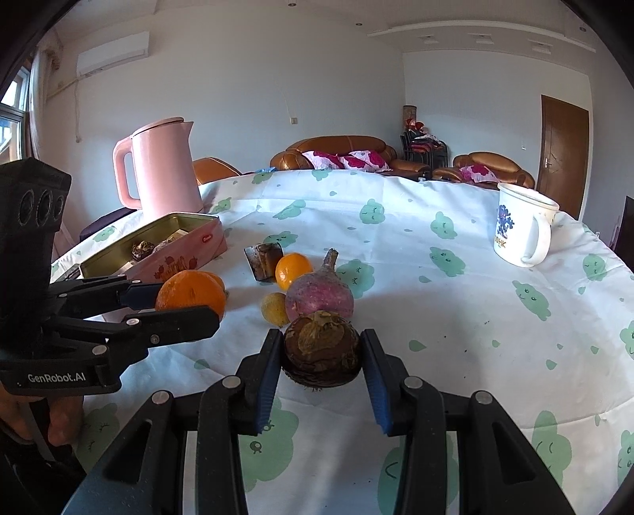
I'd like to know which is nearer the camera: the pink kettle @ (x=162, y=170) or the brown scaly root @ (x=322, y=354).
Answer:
brown scaly root
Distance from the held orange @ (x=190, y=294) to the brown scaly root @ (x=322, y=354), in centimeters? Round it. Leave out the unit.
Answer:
8
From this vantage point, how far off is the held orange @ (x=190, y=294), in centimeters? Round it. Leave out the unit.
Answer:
13
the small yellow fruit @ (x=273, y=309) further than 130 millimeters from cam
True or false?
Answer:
true
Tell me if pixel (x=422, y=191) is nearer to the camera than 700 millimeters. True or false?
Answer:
true
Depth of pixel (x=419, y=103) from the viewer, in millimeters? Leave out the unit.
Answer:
3434
